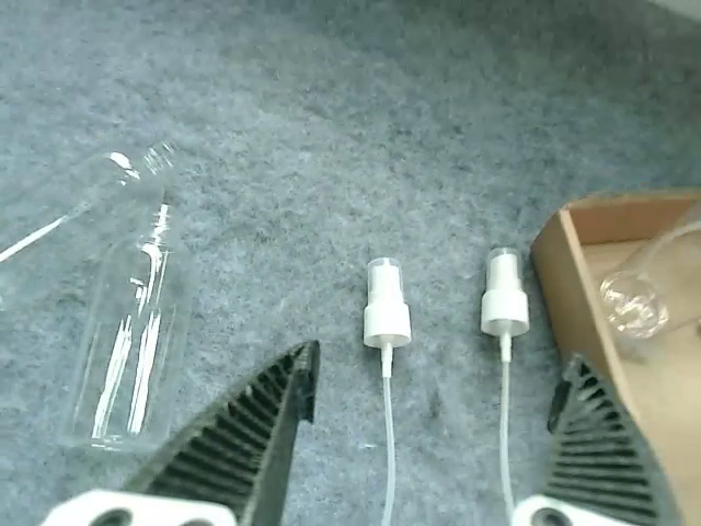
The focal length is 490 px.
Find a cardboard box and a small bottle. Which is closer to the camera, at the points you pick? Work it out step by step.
Cardboard box: at (595, 232), depth ≈ 26.6 cm
Small bottle: at (135, 334), depth ≈ 23.7 cm
Compare the depths: 23.7 < 26.6
Answer: small bottle
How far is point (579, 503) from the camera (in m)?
0.080
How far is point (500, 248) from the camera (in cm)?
26.3
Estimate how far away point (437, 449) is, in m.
0.228
